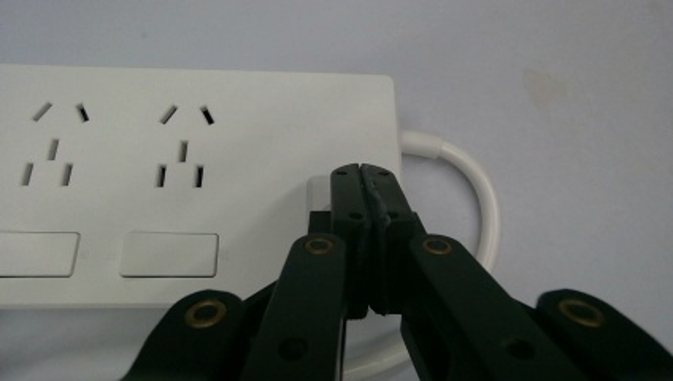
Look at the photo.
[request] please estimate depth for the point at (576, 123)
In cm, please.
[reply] The depth is 16.0 centimetres.
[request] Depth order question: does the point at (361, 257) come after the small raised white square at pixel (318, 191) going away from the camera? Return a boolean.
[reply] false
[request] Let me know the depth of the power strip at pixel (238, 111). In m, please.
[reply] It's 0.126 metres away.
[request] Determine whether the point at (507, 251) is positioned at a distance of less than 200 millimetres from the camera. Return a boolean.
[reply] true
